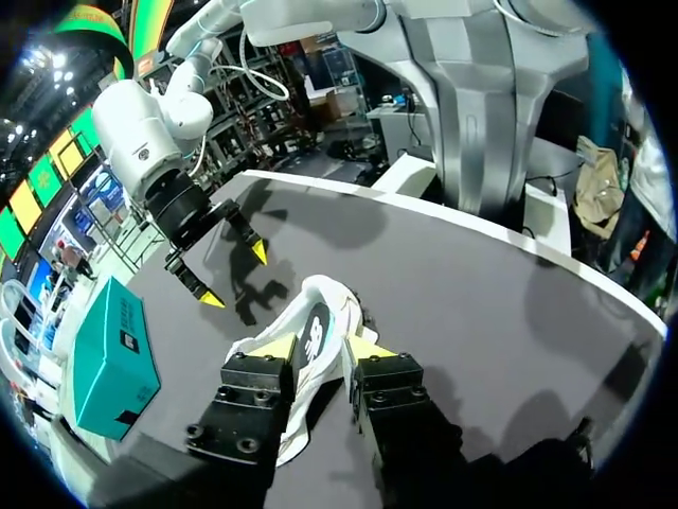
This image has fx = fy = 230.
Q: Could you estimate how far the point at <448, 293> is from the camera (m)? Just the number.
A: 0.286
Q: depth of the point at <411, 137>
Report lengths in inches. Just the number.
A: 38.3
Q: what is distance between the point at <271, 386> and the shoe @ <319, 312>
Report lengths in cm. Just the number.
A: 16.9
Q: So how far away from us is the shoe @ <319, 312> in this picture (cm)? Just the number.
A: 24.2
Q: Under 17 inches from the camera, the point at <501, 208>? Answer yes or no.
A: no
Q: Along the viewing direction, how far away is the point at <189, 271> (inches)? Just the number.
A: 10.3
